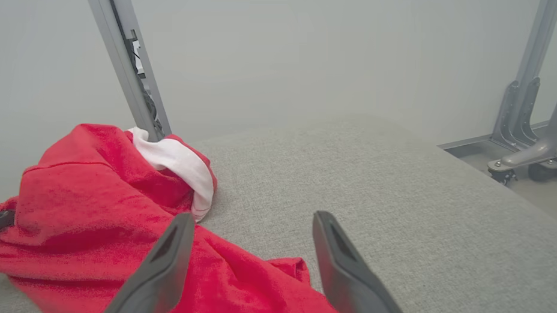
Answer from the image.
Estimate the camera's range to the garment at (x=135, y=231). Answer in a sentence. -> It's about 18.0 cm away.
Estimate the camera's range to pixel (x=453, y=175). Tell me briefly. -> Maybe 30.1 cm.
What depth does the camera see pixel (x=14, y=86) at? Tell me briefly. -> Roughly 55.8 cm.
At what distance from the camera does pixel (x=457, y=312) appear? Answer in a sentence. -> It's roughly 17.2 cm from the lens.
